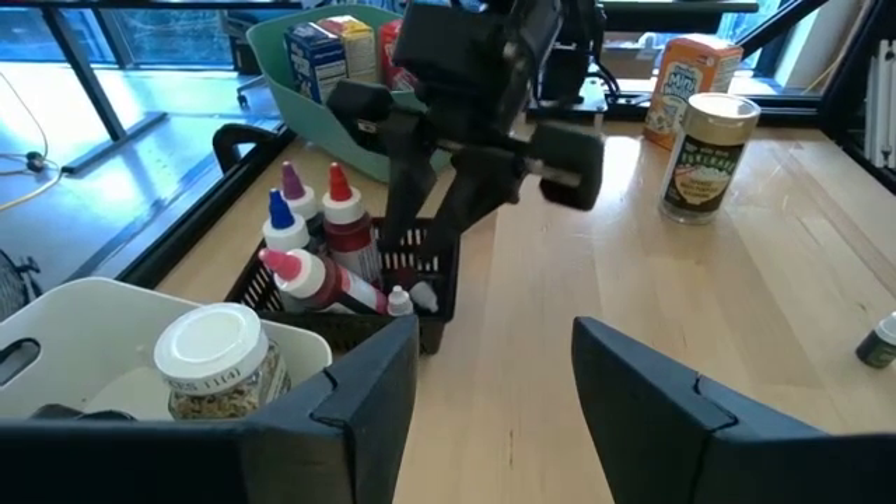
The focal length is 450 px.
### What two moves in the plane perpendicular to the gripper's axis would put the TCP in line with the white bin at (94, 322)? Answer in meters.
left 0.242 meters, then down 0.084 meters

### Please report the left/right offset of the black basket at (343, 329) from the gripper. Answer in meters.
left 0.084 meters

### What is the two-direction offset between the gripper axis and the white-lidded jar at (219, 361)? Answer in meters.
left 0.108 meters, then down 0.050 meters

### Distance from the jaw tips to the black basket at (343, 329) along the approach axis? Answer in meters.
0.172 meters

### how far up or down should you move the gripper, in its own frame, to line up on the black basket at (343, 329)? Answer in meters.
down 0.095 meters

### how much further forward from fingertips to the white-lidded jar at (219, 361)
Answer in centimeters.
6.5 centimeters

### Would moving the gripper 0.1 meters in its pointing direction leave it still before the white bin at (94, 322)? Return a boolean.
true

